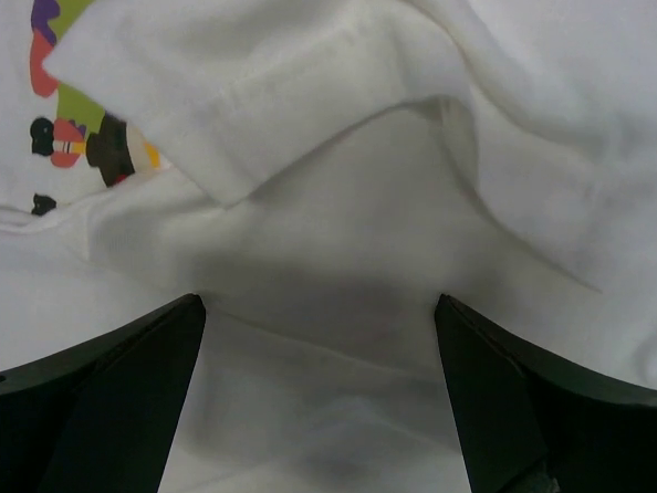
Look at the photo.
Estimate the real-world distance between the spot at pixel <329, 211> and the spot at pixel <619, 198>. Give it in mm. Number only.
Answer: 92
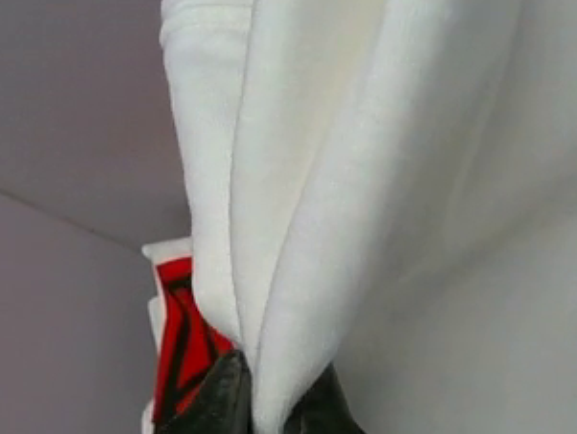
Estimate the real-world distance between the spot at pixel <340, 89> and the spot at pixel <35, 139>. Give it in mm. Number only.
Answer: 269
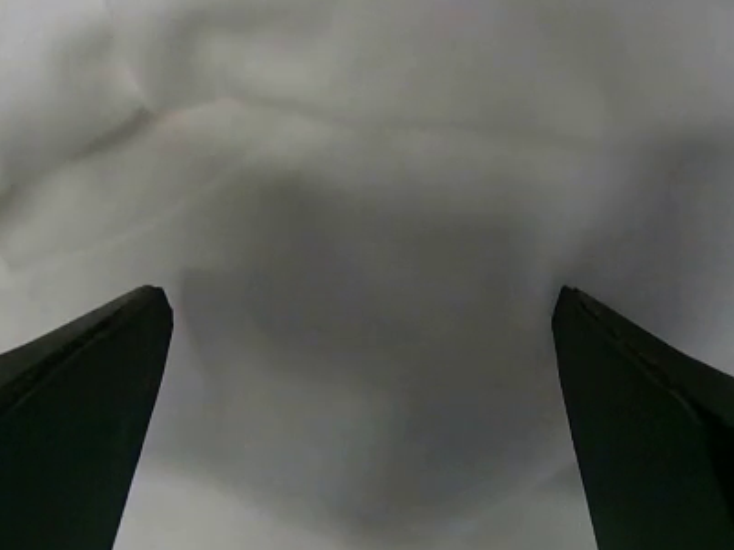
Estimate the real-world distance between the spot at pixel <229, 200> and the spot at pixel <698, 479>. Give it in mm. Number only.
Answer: 106
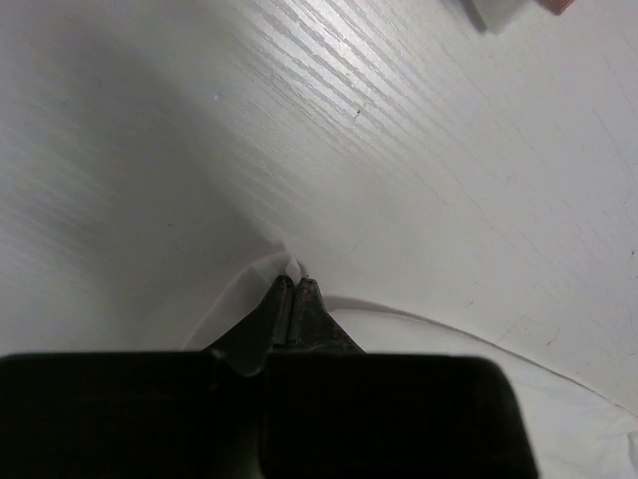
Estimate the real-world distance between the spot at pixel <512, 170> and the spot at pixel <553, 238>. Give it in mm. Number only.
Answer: 45
